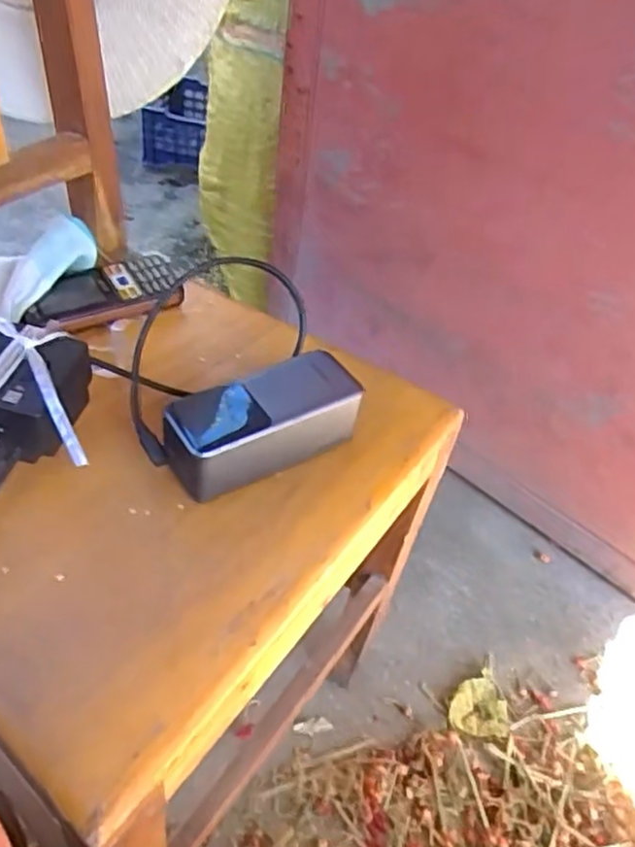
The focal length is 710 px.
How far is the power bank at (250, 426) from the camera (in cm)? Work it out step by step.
Opposite edges: (166, 460), (357, 381)
Actual size across the line of sight ≈ 14.0 cm
Size in the image = √((357 - 166)² + (460 - 381)²) = 207 px
Distance = focal length × actual size / size in the image = 710 × 14.0 / 207 = 48.0 cm
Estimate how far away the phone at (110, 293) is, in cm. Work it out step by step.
Opposite edges: (22, 318), (177, 272)
Actual size across the line of sight ≈ 13.3 cm
Size in the image = √((177 - 22)² + (318 - 272)²) = 162 px
Distance = focal length × actual size / size in the image = 710 × 13.3 / 162 = 58.3 cm
